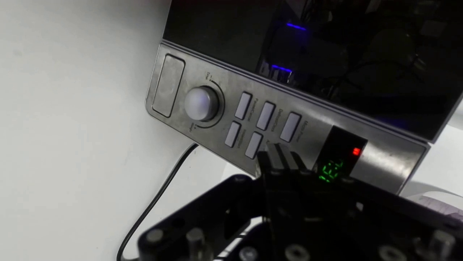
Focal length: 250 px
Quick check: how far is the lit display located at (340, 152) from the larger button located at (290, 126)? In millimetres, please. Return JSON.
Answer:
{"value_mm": 40}
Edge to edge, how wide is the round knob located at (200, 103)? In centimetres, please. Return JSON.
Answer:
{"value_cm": 3.1}
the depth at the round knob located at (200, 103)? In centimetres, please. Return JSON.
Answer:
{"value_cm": 21.6}
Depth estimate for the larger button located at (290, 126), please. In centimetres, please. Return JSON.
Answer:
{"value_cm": 19.0}
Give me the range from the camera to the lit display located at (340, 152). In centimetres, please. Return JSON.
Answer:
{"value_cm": 17.5}
